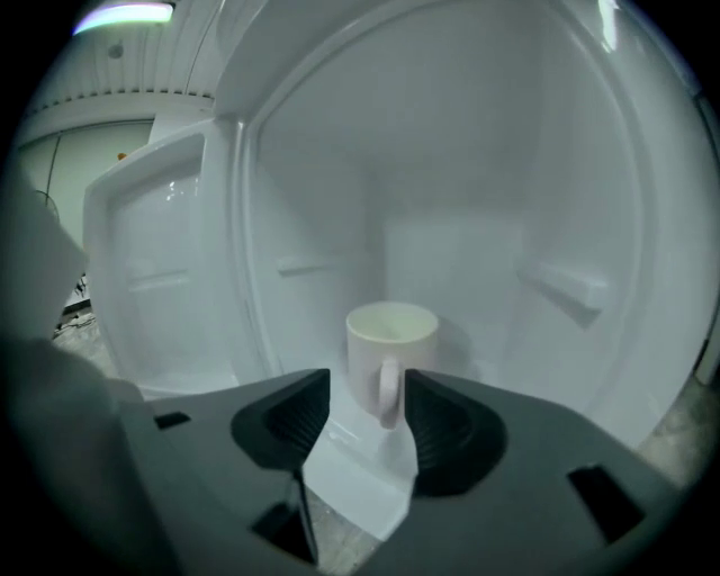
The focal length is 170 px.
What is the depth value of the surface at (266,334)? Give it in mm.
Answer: 158 mm
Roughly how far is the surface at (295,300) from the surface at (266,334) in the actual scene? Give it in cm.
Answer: 4.7 cm
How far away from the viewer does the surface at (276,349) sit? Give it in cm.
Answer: 16.3 cm
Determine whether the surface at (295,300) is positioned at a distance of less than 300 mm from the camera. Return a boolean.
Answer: true
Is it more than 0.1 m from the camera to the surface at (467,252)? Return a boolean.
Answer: true
